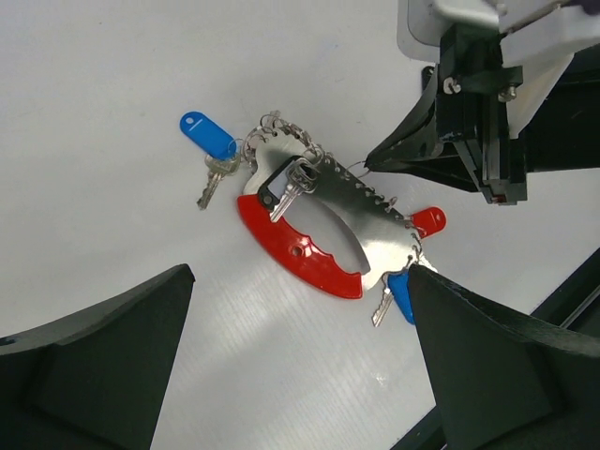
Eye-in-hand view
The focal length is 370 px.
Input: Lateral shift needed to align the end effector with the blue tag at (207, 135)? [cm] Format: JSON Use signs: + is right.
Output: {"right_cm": -6.2}
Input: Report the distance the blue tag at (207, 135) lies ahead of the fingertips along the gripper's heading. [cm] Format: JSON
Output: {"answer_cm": 15.2}
